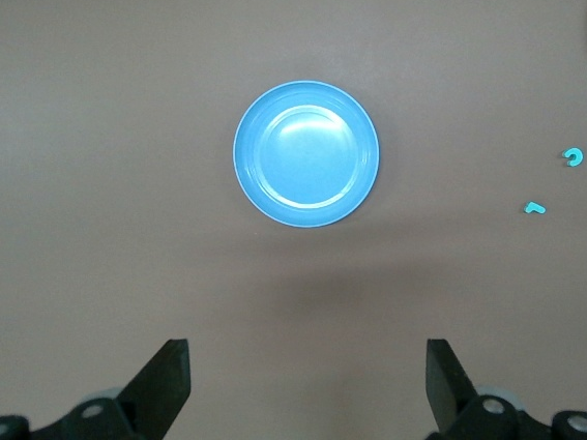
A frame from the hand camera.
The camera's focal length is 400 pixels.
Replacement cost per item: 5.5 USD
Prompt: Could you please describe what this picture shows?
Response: A round blue plate lies on a plain greyish-brown surface with two small turquoise pieces off to the right, and two black gripper fingers reach in from the bottom of the view.

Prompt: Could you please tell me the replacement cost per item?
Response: 5.5 USD

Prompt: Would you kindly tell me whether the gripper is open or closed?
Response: The gripper is open.

Prompt: How wide is the blue plate at (x=306, y=153) from the gripper's point of view in centimetres? Round it.
Response: Best guess: 20 cm.

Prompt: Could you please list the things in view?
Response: Blue plate, two small turquoise pieces, black gripper fingers

